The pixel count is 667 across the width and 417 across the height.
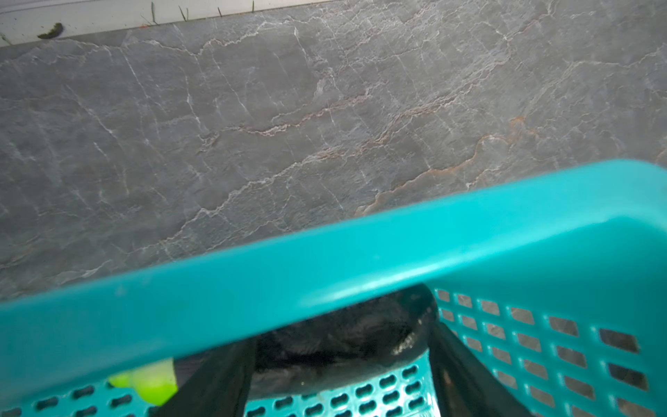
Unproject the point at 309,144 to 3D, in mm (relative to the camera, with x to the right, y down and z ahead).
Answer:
(-18, -36, 149)

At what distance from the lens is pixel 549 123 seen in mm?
185

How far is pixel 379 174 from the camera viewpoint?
0.155m

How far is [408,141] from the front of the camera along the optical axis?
0.161 metres

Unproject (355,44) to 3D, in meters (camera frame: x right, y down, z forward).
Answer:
(0.012, -0.103, 0.160)

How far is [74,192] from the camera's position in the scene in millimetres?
124

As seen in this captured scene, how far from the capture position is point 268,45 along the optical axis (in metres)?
0.149

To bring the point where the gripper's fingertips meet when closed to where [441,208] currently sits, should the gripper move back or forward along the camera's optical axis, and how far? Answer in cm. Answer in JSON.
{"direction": "back", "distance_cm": 4.7}

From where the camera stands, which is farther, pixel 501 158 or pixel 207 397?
pixel 501 158

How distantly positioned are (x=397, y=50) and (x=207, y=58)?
125 millimetres

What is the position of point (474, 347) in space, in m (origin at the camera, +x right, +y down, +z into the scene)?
(0.076, 0.074, 0.130)

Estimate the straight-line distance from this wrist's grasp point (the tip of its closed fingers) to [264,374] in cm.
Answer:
3.2

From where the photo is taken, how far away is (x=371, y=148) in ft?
0.512

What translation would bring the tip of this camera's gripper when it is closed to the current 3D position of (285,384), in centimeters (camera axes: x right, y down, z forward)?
(-2.1, 1.8, 0.2)

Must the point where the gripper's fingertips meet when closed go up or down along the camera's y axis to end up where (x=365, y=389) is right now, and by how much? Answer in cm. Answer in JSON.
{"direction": "down", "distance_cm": 5.3}

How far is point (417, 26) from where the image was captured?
0.559 ft

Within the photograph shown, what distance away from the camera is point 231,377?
0.075m

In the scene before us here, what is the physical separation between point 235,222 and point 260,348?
0.067 meters

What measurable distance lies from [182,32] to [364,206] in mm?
148

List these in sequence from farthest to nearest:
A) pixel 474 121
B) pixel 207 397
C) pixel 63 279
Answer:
1. pixel 474 121
2. pixel 63 279
3. pixel 207 397

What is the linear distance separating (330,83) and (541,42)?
0.596 feet

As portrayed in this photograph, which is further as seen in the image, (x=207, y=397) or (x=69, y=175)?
(x=69, y=175)

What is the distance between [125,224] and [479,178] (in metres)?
0.223

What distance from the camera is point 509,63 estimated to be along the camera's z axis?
183mm

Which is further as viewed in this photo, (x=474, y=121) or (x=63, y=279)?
(x=474, y=121)

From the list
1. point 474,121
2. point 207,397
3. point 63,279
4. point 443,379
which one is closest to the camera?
point 207,397

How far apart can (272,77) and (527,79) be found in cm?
19.5
